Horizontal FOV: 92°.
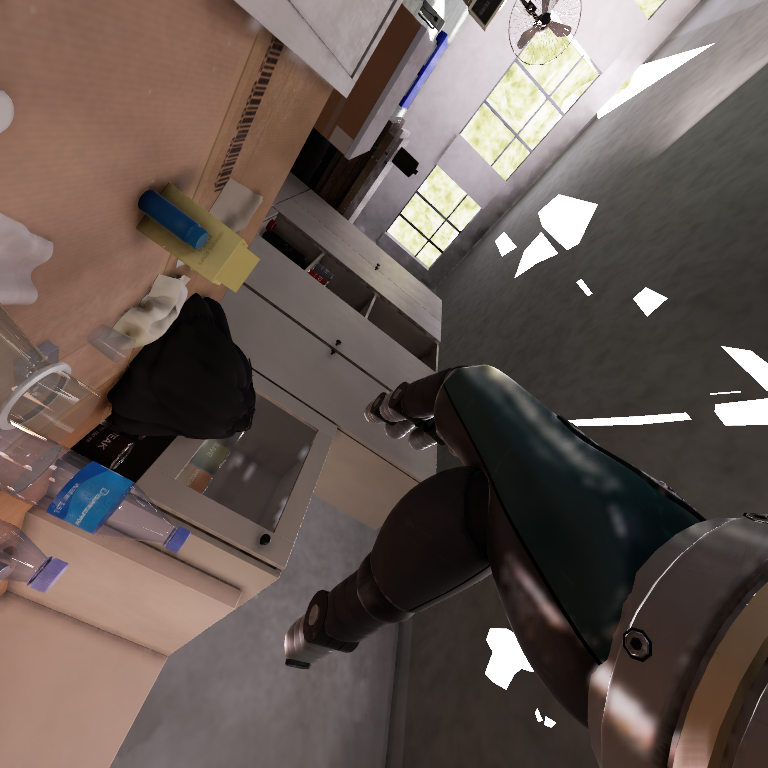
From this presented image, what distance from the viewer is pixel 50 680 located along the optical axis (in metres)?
1.149

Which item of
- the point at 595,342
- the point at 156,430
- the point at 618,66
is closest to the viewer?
the point at 156,430

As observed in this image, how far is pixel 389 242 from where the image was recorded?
10362 millimetres

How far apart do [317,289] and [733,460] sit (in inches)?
102.37

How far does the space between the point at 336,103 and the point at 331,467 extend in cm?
144.2

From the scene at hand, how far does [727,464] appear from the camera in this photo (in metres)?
2.146

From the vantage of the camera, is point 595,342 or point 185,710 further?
point 595,342

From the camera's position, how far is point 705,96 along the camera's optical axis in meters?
4.825

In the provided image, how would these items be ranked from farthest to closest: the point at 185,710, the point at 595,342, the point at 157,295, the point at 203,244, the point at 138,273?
the point at 595,342 > the point at 185,710 > the point at 157,295 > the point at 138,273 > the point at 203,244

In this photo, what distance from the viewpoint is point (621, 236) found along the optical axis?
4.473 metres

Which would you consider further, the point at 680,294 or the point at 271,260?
the point at 680,294

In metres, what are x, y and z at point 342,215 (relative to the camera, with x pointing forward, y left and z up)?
(3.296, 0.371, 1.508)

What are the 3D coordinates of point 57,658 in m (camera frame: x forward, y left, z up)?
(1.185, 1.051, -0.883)

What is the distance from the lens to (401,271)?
3.274 meters

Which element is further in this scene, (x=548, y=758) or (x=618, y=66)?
(x=618, y=66)

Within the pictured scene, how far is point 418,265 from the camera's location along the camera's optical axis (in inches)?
417.65

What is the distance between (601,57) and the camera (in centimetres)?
766.4

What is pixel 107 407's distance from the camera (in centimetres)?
92.0

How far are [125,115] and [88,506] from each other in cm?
50.2

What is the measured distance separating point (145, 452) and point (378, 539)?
1614 millimetres

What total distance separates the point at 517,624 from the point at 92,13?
475 millimetres

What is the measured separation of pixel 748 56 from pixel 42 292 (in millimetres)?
7525

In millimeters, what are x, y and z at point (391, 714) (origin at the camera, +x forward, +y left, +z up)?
(3034, -62, -2722)
